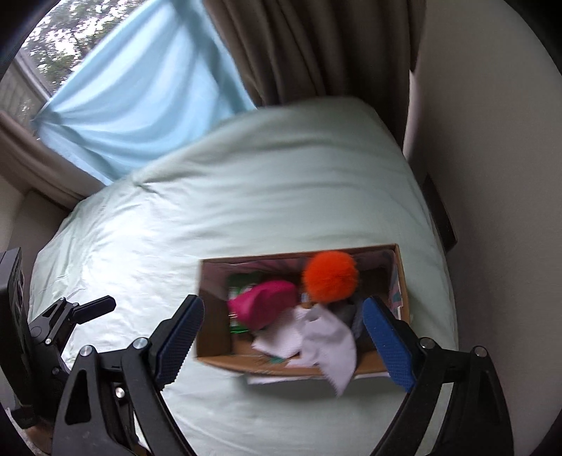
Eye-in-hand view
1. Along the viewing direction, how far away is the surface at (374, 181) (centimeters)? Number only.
38.8
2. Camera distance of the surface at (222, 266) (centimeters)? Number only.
33.4
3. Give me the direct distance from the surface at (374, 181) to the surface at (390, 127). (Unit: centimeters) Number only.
42.0
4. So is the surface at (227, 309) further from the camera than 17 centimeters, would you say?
Yes.
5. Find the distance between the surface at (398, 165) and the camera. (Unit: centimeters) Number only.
38.4
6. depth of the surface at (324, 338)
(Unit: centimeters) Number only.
25.5
